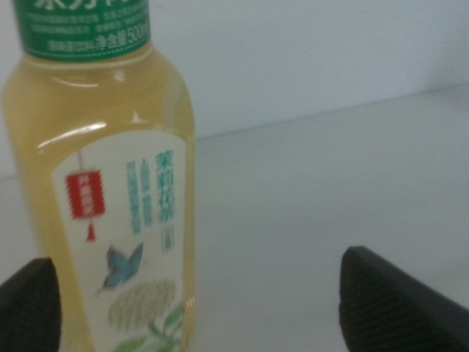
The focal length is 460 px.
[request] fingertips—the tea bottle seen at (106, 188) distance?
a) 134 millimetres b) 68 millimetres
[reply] b) 68 millimetres
